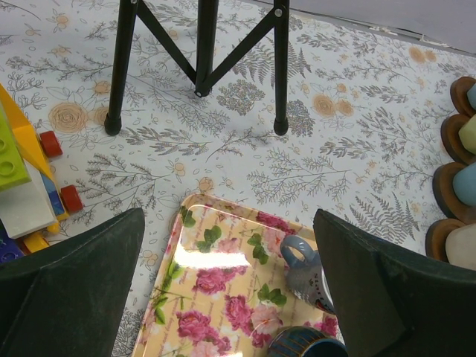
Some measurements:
Query: What is the current distance between the fingertips and the floral tray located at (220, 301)?
A. 10.6 centimetres B. 20.0 centimetres
Result: B
